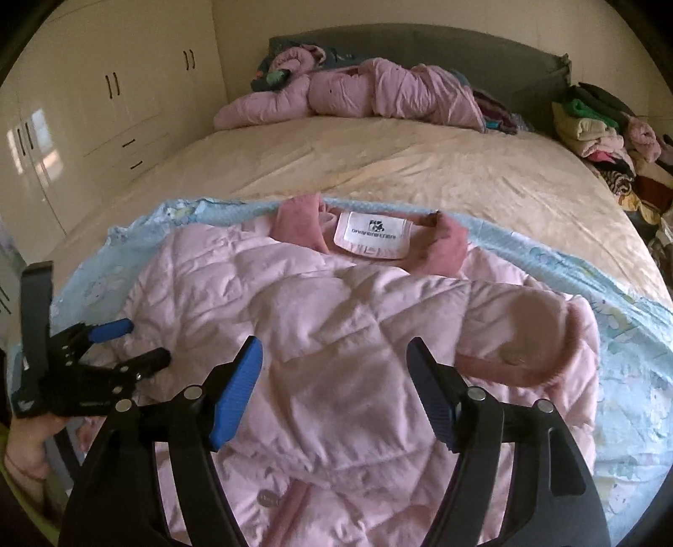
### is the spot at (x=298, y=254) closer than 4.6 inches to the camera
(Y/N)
N

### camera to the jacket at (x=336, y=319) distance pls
Depth: 6.7 inches.

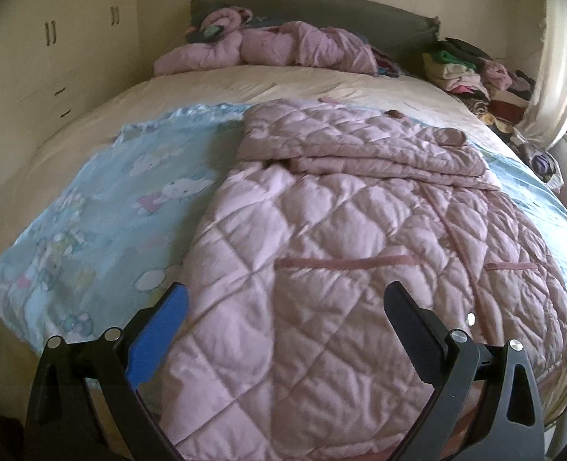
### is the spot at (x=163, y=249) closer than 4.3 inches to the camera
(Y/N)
N

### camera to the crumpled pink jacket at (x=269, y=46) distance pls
Depth: 41.3 inches.

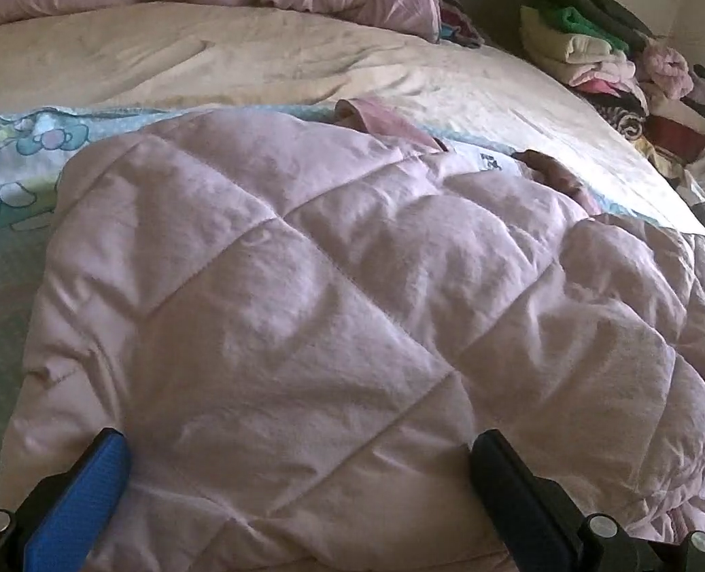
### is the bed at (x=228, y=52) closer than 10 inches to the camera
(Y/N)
N

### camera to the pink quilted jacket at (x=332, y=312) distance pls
Depth: 4.6 inches.

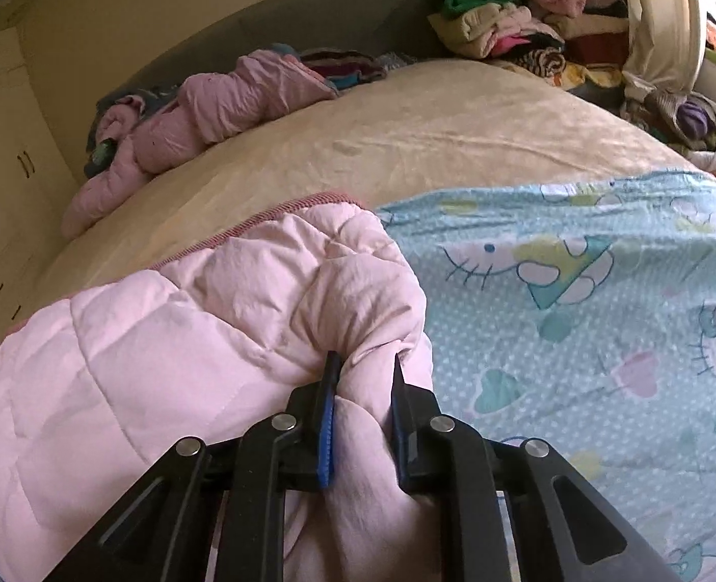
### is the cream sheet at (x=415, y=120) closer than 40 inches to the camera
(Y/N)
Y

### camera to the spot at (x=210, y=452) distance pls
Depth: 2.6 inches.

